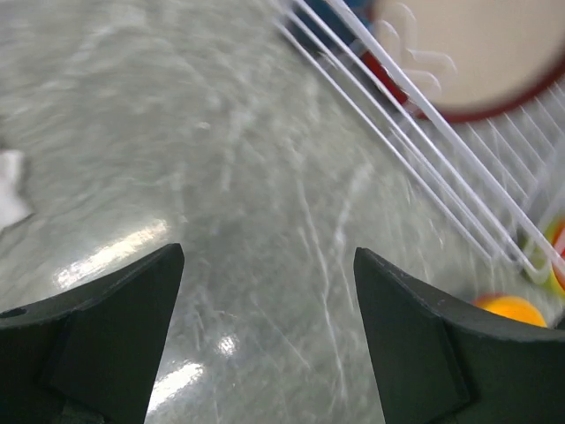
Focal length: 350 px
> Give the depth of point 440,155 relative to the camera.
around 16.7 in
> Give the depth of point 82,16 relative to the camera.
around 12.3 in
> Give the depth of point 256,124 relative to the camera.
around 13.9 in
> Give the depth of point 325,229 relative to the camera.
around 14.4 in
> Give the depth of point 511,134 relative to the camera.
around 18.4 in
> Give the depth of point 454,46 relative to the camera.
around 13.2 in
